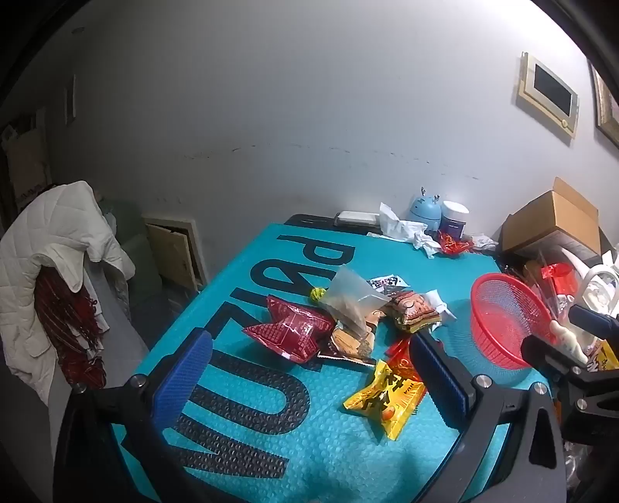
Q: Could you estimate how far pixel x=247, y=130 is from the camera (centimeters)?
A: Roughly 60.6 cm.
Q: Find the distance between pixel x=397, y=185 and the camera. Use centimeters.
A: 56.4 cm, roughly.
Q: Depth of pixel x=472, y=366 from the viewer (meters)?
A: About 0.251 m.
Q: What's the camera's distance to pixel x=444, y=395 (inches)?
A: It's about 2.7 in away.
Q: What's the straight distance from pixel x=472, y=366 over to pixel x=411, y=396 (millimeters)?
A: I'd say 131 mm.
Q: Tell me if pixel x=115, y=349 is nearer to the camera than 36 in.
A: Yes.
